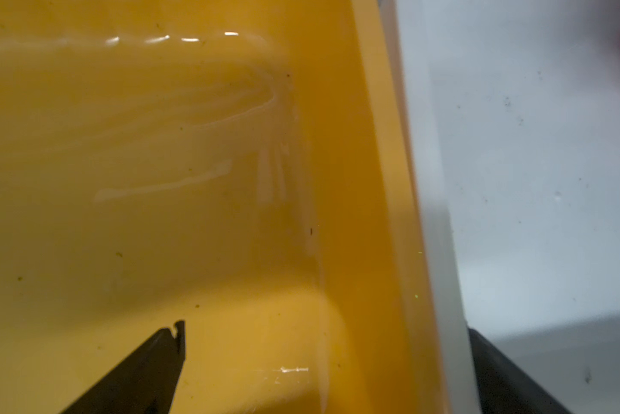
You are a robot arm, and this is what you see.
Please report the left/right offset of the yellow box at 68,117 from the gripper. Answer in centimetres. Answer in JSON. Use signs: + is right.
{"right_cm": -10.8}
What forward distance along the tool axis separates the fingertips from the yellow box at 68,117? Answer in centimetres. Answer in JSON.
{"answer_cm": 6.3}
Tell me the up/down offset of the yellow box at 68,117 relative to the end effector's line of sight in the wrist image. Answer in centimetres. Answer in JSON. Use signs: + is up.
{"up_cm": 5.3}
